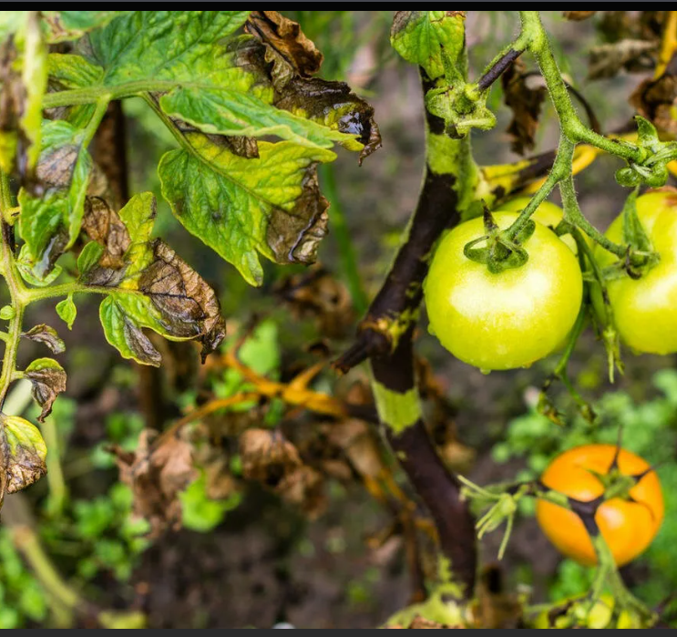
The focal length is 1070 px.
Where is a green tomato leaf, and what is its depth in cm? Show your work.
Pixel: (248, 200)
Opposite edges: (158, 171), (324, 226)
Span in the image = sqrt((324 - 158)^2 + (226 - 171)^2) = 175 px
Actual span ≈ 5.8 cm
Distance = focal length * actual span / span in the image = 1070 * 5.8 / 175 = 35.5 cm
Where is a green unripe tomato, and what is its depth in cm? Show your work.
Pixel: (502, 298)
Opposite edges: (425, 303), (582, 292)
Span in the image = sqrt((582 - 425)^2 + (303 - 292)^2) = 157 px
Actual span ≈ 5.4 cm
Distance = focal length * actual span / span in the image = 1070 * 5.4 / 157 = 36.8 cm
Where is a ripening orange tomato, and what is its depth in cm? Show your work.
Pixel: (610, 514)
Opposite edges: (540, 478), (659, 528)
Span in the image = sqrt((659 - 540)^2 + (528 - 478)^2) = 129 px
Actual span ≈ 6.4 cm
Distance = focal length * actual span / span in the image = 1070 * 6.4 / 129 = 53.1 cm
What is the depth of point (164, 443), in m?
0.54
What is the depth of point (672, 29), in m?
0.50
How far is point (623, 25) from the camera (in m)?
0.65
